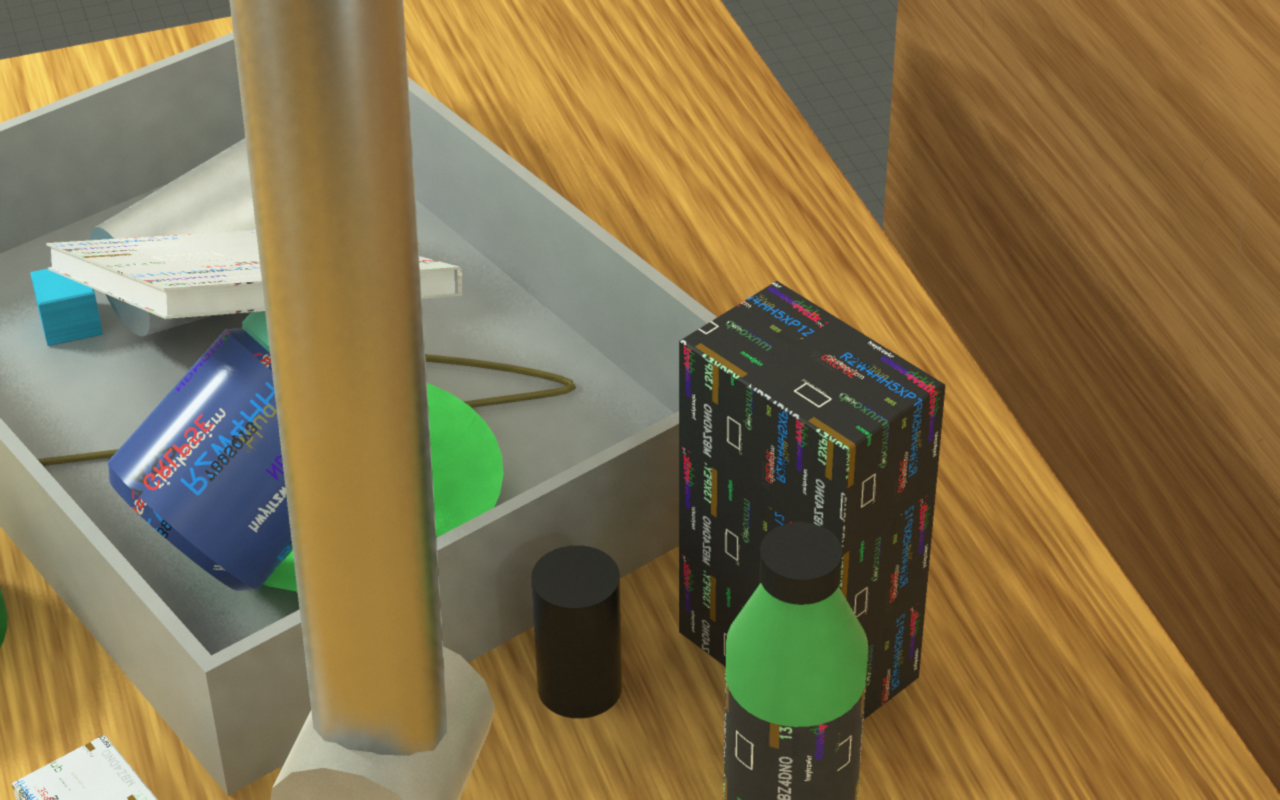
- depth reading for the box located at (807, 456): 96 centimetres
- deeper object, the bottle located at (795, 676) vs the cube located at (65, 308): The cube
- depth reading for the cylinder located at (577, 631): 103 centimetres
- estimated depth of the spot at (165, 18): 278 centimetres
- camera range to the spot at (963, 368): 124 centimetres
